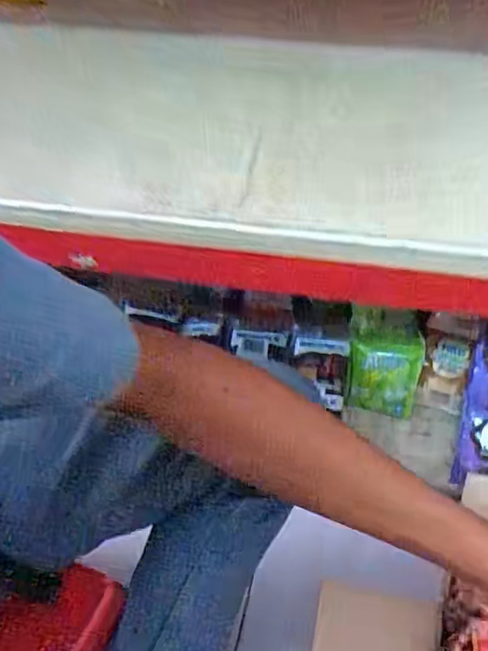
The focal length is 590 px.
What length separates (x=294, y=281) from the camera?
1.598 feet

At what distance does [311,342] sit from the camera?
2.733 feet

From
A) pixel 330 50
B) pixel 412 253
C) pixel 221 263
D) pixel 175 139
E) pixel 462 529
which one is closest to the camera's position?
pixel 462 529

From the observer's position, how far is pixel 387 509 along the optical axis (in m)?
0.357

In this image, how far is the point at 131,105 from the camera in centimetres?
67.9

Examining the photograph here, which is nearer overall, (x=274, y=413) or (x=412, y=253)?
(x=274, y=413)

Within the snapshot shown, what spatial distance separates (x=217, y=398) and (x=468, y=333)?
50.2cm

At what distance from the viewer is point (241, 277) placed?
50.2 cm

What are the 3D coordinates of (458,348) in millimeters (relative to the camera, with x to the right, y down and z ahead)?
(284, 32, 766)

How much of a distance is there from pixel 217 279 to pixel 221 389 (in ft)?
0.516

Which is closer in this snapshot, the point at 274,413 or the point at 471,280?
the point at 274,413

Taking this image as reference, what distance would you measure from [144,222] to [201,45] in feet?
0.724

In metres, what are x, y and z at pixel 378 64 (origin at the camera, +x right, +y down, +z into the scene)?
(0.122, -0.225, 0.577)

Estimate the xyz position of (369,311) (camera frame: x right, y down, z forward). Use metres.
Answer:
(0.172, -0.014, 0.812)

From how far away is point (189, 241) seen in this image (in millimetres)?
480

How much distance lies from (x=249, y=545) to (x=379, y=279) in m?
0.265

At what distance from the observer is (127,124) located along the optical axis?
69.3 cm

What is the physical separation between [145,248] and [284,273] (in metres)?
0.112

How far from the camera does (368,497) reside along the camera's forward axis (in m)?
0.360

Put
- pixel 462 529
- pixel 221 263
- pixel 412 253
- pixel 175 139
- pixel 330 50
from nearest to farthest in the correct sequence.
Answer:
pixel 462 529
pixel 412 253
pixel 221 263
pixel 330 50
pixel 175 139

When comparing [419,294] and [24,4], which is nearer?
[419,294]

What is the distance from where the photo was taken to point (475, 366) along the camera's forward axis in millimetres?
707

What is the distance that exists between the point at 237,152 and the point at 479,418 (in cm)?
42.2
